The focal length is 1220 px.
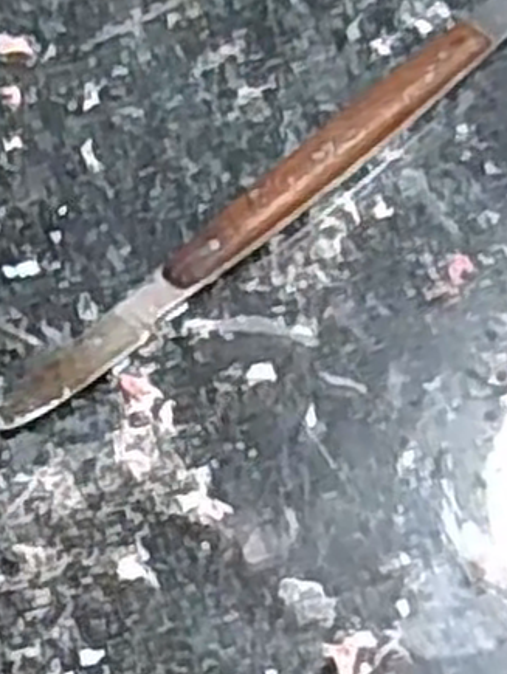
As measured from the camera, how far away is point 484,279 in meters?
0.242

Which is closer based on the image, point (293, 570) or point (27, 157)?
point (293, 570)

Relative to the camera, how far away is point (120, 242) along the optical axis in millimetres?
244

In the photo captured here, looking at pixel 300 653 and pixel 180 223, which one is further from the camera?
pixel 180 223

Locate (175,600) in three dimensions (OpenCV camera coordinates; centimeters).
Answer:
(-1.4, 4.7, 21.8)

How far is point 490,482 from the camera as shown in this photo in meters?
0.226

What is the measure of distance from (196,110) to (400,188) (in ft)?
0.149

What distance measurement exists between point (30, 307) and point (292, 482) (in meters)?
0.061

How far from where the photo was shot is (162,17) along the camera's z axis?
26.3 centimetres

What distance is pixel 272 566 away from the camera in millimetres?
221

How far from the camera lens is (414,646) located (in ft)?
0.711

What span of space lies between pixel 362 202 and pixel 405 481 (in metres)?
0.057

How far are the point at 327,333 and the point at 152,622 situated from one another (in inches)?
2.52

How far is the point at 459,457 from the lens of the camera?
0.750 ft

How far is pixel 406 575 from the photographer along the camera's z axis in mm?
221

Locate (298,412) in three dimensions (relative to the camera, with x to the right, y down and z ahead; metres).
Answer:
(0.008, 0.014, 0.231)

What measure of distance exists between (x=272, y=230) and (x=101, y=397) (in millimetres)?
46

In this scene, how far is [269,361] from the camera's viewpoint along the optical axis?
0.767 feet

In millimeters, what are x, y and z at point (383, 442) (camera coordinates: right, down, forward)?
(24, 20, 230)

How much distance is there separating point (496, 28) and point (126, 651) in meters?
0.148
